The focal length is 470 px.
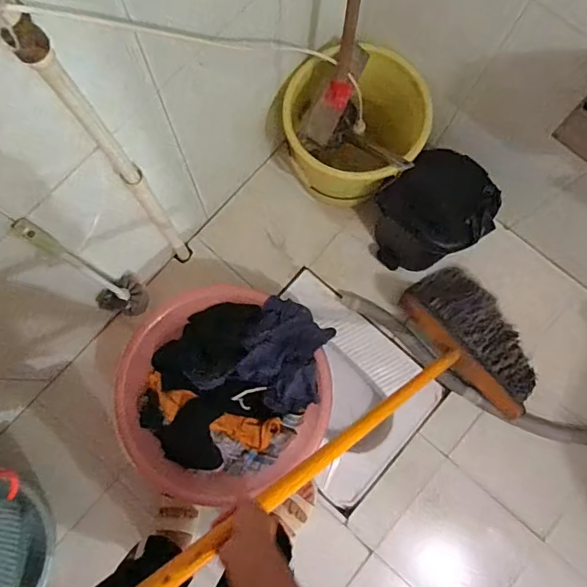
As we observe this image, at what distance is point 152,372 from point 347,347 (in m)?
0.537

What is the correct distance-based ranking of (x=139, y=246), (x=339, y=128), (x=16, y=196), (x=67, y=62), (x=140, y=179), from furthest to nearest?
(x=339, y=128)
(x=139, y=246)
(x=140, y=179)
(x=16, y=196)
(x=67, y=62)

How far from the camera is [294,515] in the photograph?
1195mm

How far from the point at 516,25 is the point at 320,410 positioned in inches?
34.76

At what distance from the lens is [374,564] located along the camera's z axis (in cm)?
124.0

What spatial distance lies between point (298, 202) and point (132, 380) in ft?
2.198

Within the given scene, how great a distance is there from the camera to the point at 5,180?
0.635 m

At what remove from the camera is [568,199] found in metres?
1.203

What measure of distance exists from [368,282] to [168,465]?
745 millimetres

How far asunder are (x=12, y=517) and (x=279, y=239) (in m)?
1.017

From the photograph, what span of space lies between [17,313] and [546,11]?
1.134 meters

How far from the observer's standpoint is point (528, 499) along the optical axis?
128.5cm

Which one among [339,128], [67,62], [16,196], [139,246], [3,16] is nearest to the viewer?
[3,16]

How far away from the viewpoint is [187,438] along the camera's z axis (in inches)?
46.69

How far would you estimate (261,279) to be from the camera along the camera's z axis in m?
1.385

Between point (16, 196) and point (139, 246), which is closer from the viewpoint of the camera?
point (16, 196)

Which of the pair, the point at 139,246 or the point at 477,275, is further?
the point at 477,275

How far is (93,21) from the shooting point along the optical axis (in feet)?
1.851

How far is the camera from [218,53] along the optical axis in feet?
2.772

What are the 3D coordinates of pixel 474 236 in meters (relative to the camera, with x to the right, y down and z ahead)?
(0.408, -0.129, 1.089)

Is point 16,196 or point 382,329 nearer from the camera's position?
point 16,196

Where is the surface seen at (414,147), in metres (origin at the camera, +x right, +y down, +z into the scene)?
(0.287, -0.349, 1.138)

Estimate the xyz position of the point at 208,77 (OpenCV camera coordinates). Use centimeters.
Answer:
(-16.0, -40.2, 87.4)
